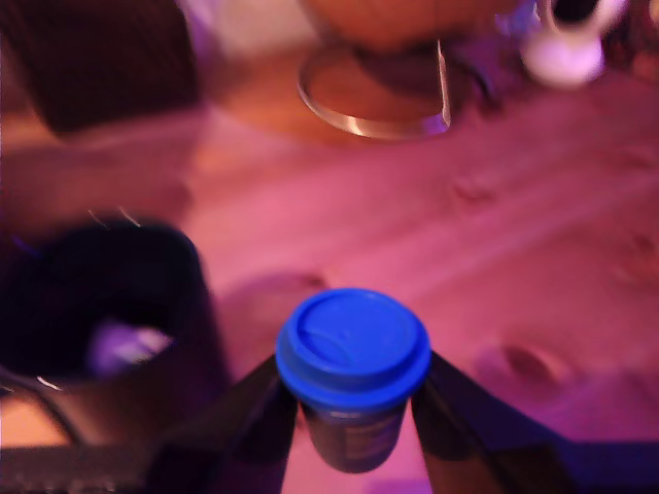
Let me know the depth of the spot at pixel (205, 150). 41.5 cm.
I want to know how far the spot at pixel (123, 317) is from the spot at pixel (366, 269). 15.7 cm.
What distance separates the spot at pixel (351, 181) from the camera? 38.9 cm.
